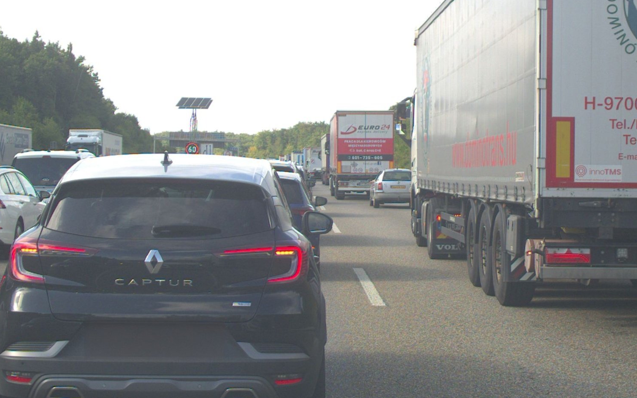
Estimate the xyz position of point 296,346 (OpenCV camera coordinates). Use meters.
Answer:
(-0.11, 0.74, 7.35)

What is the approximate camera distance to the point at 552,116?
12.6m

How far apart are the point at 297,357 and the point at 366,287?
36.2ft

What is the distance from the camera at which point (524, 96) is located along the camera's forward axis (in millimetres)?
13020

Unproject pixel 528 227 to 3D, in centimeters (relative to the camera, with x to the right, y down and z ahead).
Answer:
(209, 28, 1456)

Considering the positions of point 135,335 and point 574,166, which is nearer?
point 135,335

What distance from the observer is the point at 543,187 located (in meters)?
12.9

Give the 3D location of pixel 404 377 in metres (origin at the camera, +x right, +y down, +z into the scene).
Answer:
(0.61, 1.27, 10.50)

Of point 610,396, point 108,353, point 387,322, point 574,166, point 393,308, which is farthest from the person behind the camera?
point 393,308

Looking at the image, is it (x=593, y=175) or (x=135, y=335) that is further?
(x=593, y=175)

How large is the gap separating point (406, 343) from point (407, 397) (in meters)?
2.86

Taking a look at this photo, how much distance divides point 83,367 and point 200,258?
81 centimetres

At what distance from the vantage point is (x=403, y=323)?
45.8ft

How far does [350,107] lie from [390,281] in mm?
45207

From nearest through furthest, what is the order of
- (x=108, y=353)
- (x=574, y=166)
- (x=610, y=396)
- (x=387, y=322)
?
(x=108, y=353), (x=610, y=396), (x=574, y=166), (x=387, y=322)

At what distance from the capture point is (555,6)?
12598mm

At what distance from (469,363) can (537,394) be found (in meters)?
1.45

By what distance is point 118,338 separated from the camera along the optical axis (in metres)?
7.27

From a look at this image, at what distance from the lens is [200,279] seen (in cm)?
737

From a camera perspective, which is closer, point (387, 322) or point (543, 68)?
point (543, 68)

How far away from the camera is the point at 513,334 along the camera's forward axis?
13302 mm

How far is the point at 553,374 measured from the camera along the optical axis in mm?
10752

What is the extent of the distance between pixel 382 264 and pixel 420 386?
12.5 meters
